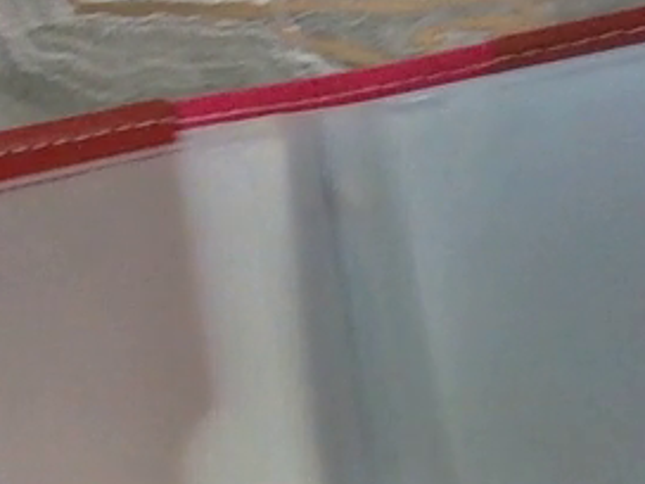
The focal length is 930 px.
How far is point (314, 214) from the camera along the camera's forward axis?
0.119 m

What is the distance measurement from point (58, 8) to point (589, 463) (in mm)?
99

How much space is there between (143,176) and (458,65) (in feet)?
0.141

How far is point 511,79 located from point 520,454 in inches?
1.80

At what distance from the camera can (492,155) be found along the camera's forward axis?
11.4cm

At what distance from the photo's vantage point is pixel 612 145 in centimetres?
11.1

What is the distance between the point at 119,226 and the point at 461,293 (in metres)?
0.046

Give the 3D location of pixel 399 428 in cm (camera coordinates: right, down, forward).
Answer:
(1.0, 2.4, 11.8)

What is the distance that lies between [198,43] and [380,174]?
0.035 m

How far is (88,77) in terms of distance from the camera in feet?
0.455

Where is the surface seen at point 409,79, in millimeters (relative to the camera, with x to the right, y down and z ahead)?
(11, -20, 119)

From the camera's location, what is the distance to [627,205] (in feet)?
0.363

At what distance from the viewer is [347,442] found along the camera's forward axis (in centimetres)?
12.0

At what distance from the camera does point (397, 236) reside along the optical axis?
0.117 meters

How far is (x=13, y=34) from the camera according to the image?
0.467 ft

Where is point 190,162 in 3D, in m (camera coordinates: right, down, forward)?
(-0.017, -0.010, 0.122)

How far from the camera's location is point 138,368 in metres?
0.124
